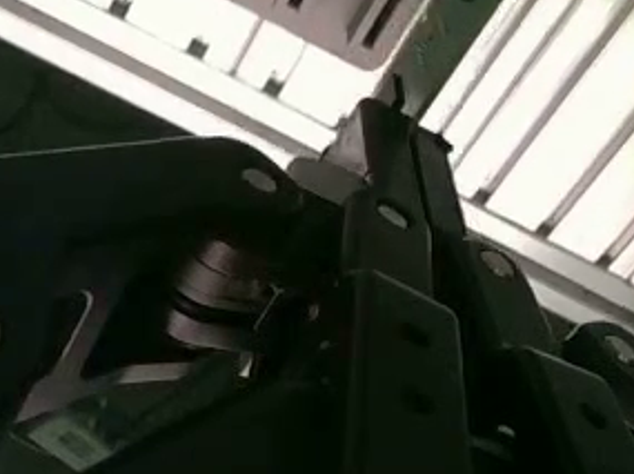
how much farther is the spot at pixel (x=514, y=183) compared to the spot at pixel (x=161, y=277)
In cm, please.
Answer: 33.6
If you measured from the camera, would the spot at pixel (x=499, y=141) or the spot at pixel (x=61, y=212) be closer?
Answer: spot at pixel (x=61, y=212)
Camera-to-spot at pixel (x=414, y=312) range, in cm?
Answer: 9.8
Camera distance of the spot at pixel (x=454, y=94), in cm?
Answer: 42.1
